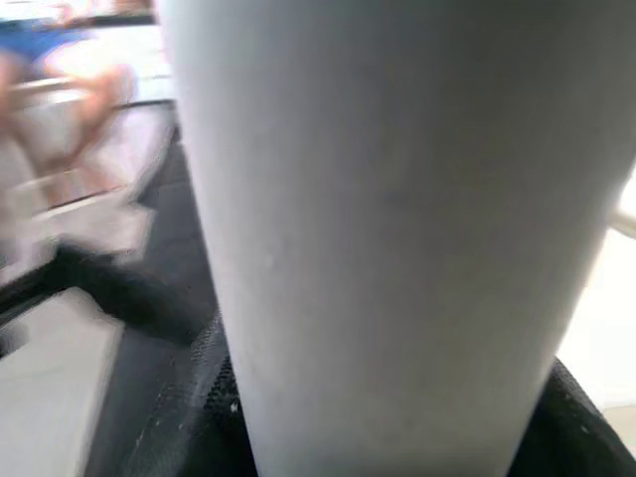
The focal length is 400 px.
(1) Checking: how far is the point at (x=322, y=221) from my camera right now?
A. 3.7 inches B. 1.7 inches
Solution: B
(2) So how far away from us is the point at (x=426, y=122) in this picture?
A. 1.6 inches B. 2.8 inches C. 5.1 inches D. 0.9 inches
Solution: A
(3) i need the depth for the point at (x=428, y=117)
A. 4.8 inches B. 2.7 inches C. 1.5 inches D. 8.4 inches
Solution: C
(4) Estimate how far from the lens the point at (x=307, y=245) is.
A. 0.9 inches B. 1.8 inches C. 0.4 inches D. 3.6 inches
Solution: B
